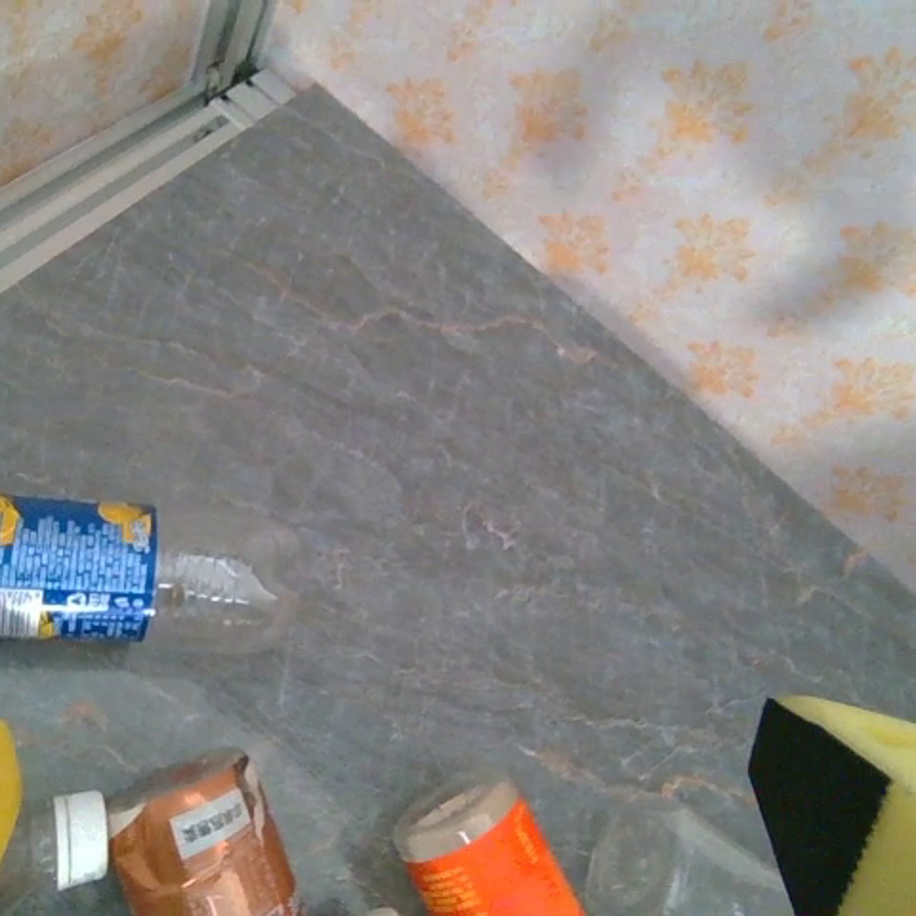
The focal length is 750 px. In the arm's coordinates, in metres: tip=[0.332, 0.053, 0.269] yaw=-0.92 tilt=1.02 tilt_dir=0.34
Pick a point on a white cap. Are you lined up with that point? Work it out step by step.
White cap: pixel (83, 840)
Where the gripper would land, going straight down: (123, 814)
Error right in the picture ≈ -0.012 m
Error up in the picture ≈ -0.009 m
Picture right, in the arm's axes = (cos(yaw), sin(yaw)) = (cos(-0.92), sin(-0.92)) = (0.606, -0.796)
Picture up, in the arm's axes = (-sin(yaw), cos(yaw)) = (0.796, 0.606)
Move = error right × picture right + error up × picture up = -0.012 × (0.606, -0.796) + (-0.009) × (0.796, 0.606) = (-0.014, 0.004) m
Target = tip + move = (0.332, 0.053) + (-0.014, 0.004) = (0.318, 0.057) m
Length of the move = √((-0.014)² + 0.004²) = 0.015 m
Lined up (within 0.02 m)? 0.015 < 0.02, so yes
